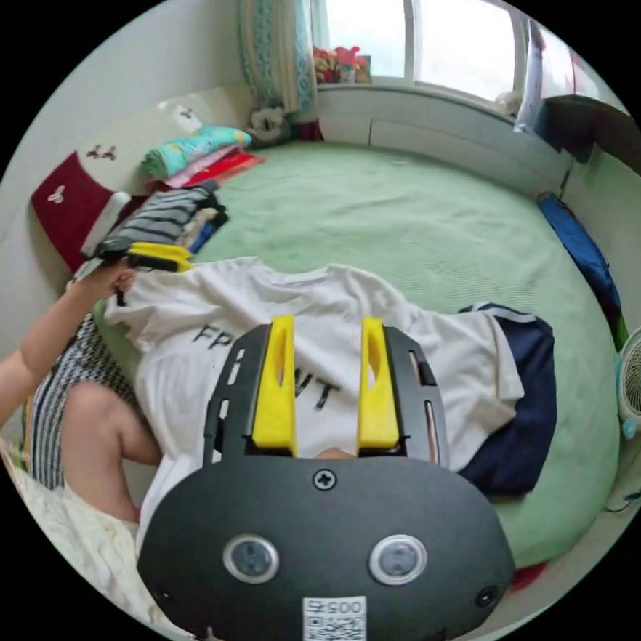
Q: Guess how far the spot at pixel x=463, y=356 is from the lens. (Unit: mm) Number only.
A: 199
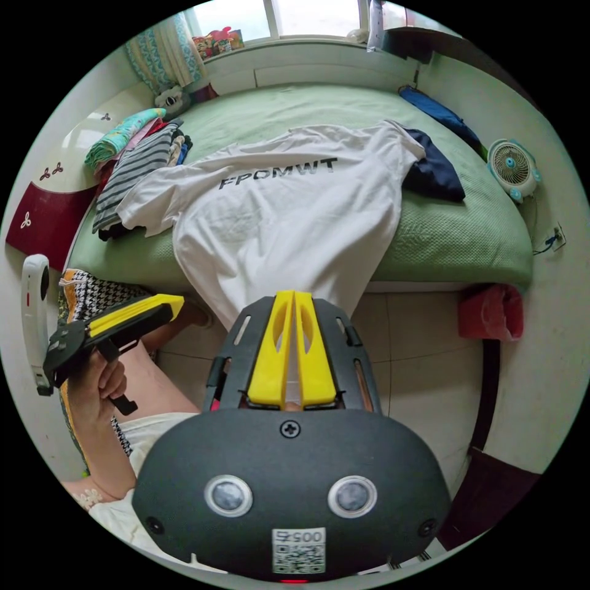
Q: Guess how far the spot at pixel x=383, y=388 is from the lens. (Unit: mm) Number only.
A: 623
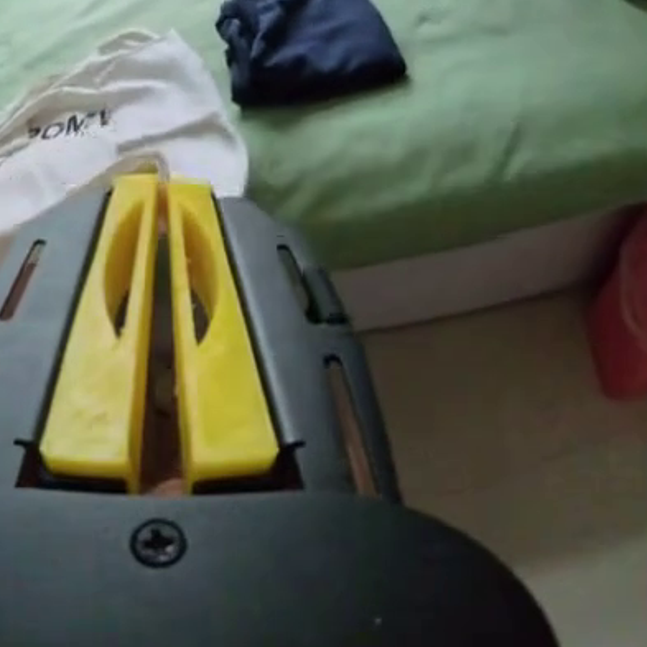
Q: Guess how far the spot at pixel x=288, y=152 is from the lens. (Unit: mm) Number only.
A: 494
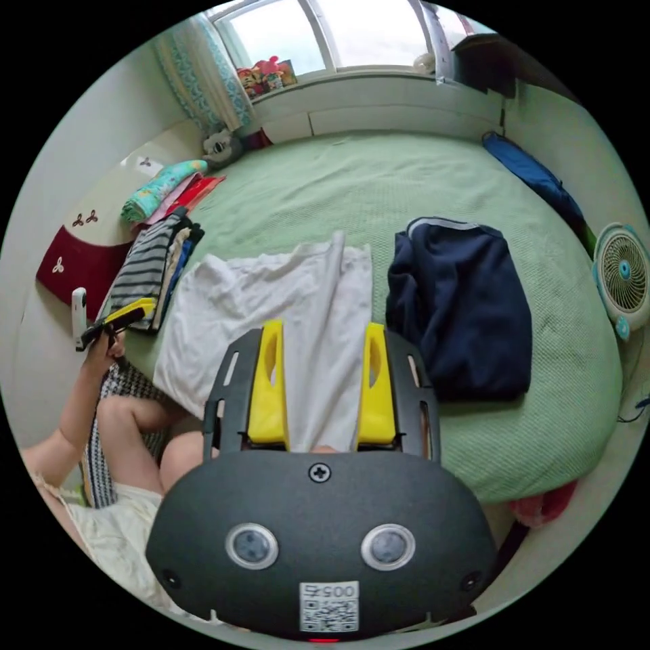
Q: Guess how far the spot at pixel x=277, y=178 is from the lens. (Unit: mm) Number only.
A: 614
